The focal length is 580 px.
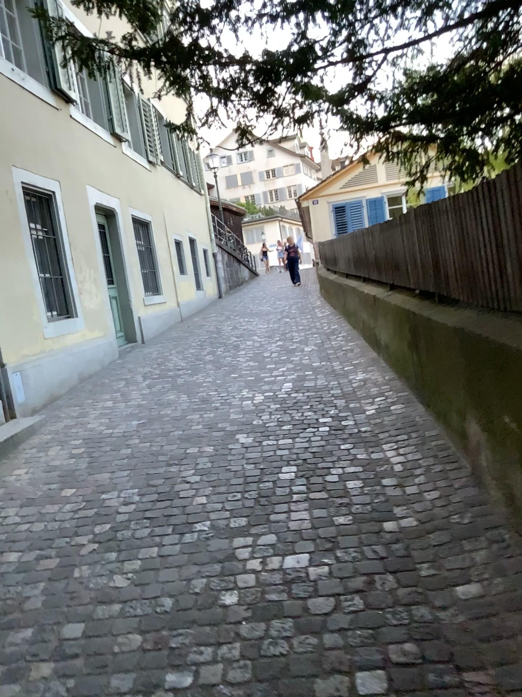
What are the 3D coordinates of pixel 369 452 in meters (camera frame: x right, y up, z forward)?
(0.67, -0.67, 3.52)

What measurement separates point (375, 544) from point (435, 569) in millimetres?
305

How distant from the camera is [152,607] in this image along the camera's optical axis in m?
2.24

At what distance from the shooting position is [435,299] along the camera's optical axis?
150 inches

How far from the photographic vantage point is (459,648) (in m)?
1.84

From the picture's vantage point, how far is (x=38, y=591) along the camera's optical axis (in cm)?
244

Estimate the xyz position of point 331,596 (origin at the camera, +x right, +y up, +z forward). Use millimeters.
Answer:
(271, -960, 2182)

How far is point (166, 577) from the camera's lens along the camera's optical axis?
2.44m

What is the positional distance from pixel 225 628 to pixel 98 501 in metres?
1.47

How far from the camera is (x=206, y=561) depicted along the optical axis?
254cm

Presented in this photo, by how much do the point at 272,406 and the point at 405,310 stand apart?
4.43ft

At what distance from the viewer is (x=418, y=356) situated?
13.3 feet

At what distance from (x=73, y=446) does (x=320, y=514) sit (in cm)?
224

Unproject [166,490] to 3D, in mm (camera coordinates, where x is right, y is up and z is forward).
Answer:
(-541, -858, 3340)

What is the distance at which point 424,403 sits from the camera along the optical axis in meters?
4.07

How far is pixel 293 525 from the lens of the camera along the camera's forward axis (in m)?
2.76

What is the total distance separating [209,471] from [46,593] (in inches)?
51.7

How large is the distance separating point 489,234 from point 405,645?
5.82 ft
